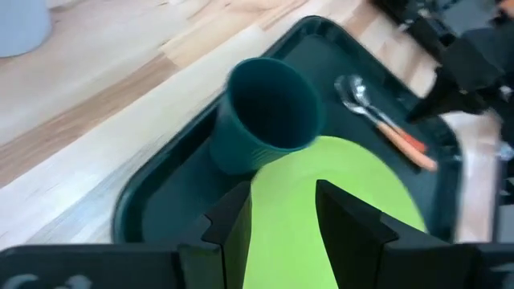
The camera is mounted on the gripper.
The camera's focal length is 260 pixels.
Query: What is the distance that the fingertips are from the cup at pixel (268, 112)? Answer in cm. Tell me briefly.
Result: The cup at pixel (268, 112) sits 16.6 cm from the gripper's fingertips.
